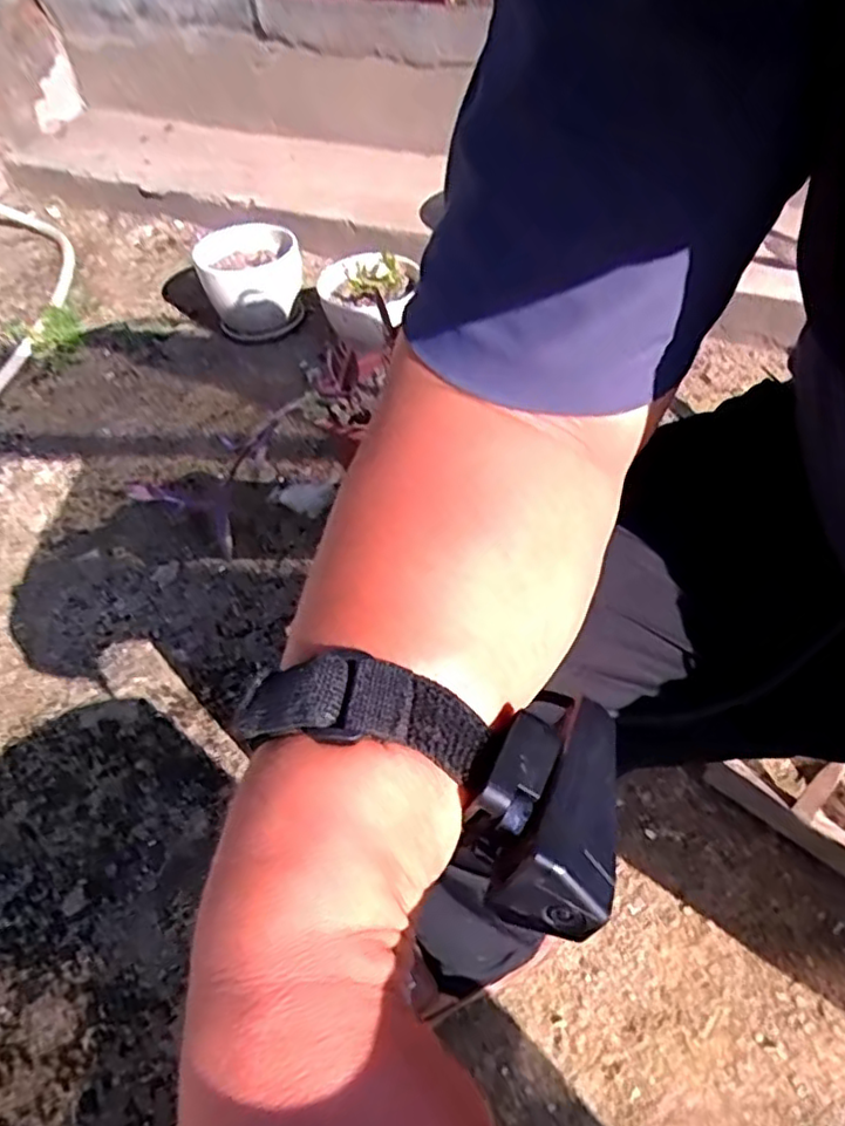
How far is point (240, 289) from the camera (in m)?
1.164
